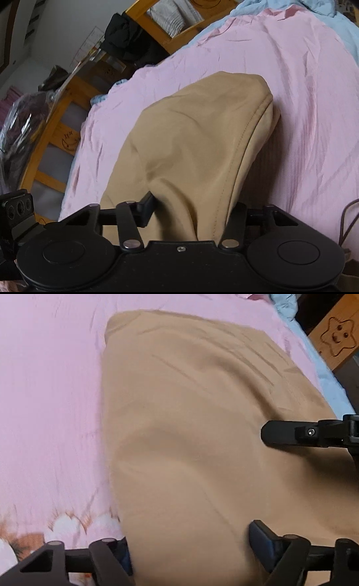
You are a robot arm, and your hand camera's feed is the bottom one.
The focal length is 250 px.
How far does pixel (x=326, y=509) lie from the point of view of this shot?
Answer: around 17.0 cm
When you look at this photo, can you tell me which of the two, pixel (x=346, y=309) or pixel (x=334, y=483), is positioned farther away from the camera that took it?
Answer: pixel (x=346, y=309)
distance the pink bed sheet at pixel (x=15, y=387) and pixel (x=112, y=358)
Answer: around 10.1 cm
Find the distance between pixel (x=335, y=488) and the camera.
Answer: around 17.7 cm
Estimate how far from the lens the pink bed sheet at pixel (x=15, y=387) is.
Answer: around 19.6 cm
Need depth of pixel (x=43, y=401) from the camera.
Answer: around 20.0 cm
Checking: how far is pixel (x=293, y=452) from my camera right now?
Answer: around 18.8 cm
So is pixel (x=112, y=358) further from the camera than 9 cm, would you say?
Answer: yes
